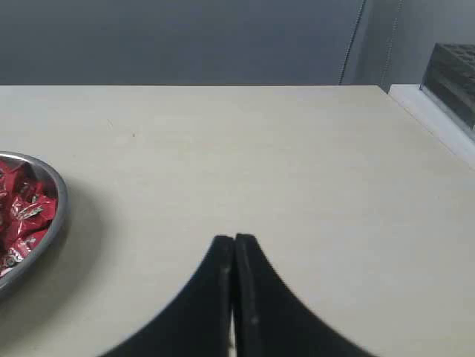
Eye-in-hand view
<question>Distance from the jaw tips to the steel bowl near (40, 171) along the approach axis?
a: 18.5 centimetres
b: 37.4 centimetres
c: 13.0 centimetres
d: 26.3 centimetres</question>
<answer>d: 26.3 centimetres</answer>
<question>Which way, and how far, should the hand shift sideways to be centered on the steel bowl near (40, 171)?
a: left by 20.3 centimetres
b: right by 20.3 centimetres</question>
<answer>a: left by 20.3 centimetres</answer>
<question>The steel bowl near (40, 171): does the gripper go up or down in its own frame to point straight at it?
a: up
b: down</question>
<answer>b: down</answer>
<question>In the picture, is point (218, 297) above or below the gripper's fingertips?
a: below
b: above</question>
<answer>a: below</answer>
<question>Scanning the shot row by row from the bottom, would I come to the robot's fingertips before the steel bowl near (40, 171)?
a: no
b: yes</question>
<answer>b: yes</answer>
